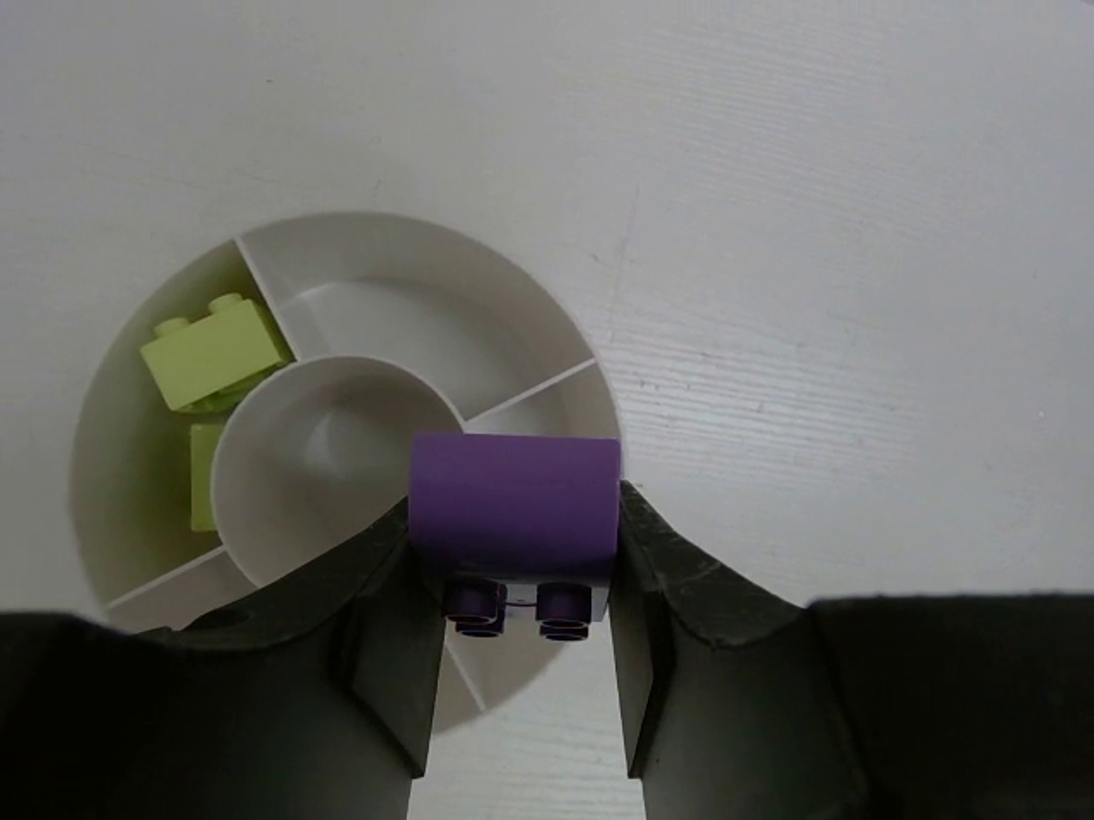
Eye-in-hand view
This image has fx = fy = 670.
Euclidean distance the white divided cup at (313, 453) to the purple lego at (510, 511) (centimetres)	16
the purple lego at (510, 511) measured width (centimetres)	3
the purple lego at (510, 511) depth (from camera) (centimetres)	11
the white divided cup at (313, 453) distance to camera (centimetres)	24
